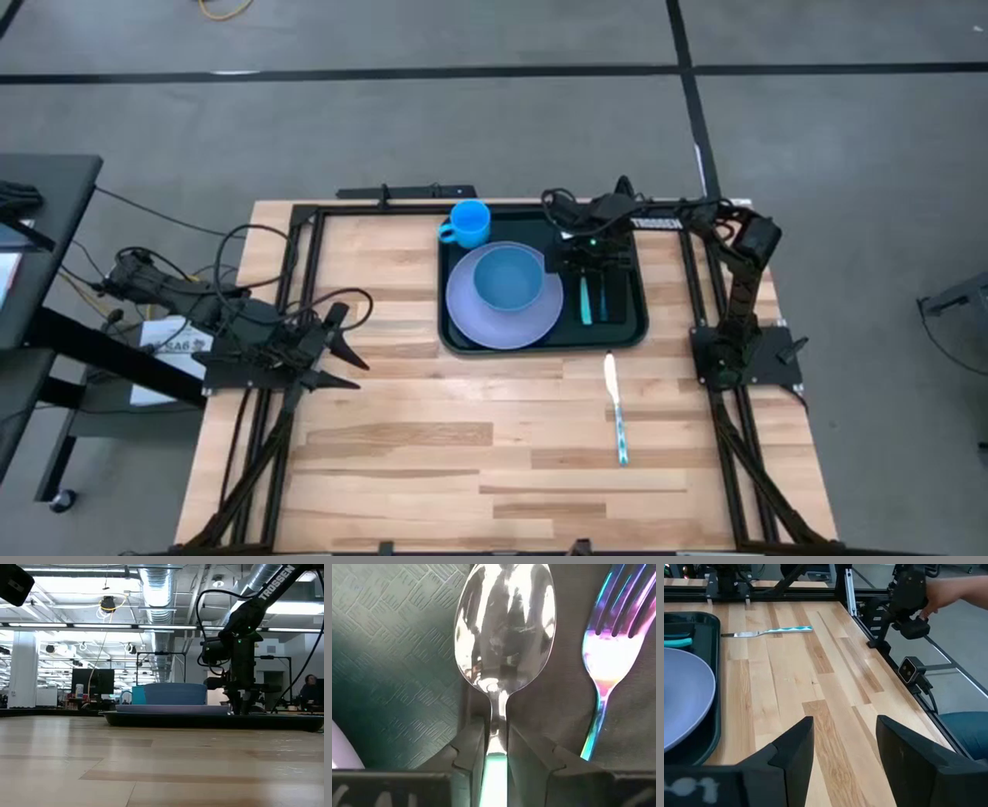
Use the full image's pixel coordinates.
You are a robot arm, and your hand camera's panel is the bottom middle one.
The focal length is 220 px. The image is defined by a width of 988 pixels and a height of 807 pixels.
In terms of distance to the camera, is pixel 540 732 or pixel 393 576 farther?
pixel 540 732

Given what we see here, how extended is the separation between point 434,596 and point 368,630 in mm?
33

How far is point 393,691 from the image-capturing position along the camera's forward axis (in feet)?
0.334

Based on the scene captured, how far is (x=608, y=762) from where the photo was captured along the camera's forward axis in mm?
118

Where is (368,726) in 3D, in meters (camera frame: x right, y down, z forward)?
(-0.065, 0.022, 0.107)

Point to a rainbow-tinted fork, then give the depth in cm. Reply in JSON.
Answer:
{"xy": [608, 652], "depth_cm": 9.9}

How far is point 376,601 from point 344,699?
0.051 meters

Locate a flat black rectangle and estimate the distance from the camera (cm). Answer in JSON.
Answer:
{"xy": [652, 719], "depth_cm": 11.1}

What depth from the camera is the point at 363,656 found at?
9.6 centimetres

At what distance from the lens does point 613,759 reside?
117 millimetres

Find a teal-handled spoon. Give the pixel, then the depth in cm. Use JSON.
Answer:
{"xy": [506, 628], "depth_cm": 8.7}

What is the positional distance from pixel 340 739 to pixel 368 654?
40 mm

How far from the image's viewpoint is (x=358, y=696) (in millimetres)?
102

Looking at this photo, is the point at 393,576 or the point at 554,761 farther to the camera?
the point at 393,576

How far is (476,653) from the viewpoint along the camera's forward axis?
9.0 cm

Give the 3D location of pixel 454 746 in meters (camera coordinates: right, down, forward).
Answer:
(-0.013, 0.020, 0.071)

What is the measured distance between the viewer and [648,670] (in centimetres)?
10.3

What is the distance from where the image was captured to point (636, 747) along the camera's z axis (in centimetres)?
11.6

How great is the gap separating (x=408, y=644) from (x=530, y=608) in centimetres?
5.5

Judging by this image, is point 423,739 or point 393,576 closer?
point 393,576
